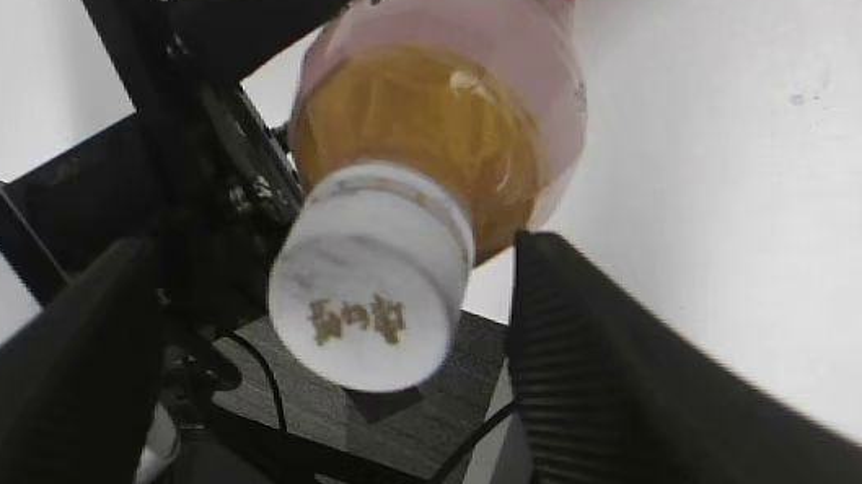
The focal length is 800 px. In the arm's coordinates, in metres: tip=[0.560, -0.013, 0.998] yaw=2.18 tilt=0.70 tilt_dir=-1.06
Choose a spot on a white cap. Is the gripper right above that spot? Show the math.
White cap: pixel (367, 284)
Where the gripper would land: (336, 296)
Offset right in the picture ≈ 0.006 m
Offset up in the picture ≈ 0.004 m
Picture right, in the arm's axes = (cos(yaw), sin(yaw)) = (cos(2.18), sin(2.18)) = (-0.572, 0.820)
Picture up, in the arm's axes = (-sin(yaw), cos(yaw)) = (-0.820, -0.572)
Move = offset right · picture right + offset up · picture up = 0.006 · (-0.572, 0.820) + 0.004 · (-0.820, -0.572) = (-0.007, 0.003) m
New position = tip + move = (0.560, -0.013) + (-0.007, 0.003) = (0.553, -0.010) m
Distance to move = √((-0.007)² + 0.003²) = 0.008 m
Lined up (within 0.02 m)? 0.008 < 0.02, so yes
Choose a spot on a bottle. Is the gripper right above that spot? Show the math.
Bottle: pixel (440, 121)
Where the gripper would land: (336, 296)
Offset right in the picture ≈ -0.001 m
Offset up in the picture ≈ 0.019 m
Picture right, in the arm's axes = (cos(yaw), sin(yaw)) = (cos(2.18), sin(2.18)) = (-0.572, 0.820)
Picture up, in the arm's axes = (-sin(yaw), cos(yaw)) = (-0.820, -0.572)
Move = offset right · picture right + offset up · picture up = -0.001 · (-0.572, 0.820) + 0.019 · (-0.820, -0.572) = (-0.015, -0.012) m
New position = tip + move = (0.560, -0.013) + (-0.015, -0.012) = (0.545, -0.025) m
Distance to move = √((-0.015)² + (-0.012)²) = 0.019 m
Lined up (within 0.02 m)? 0.019 < 0.02, so yes
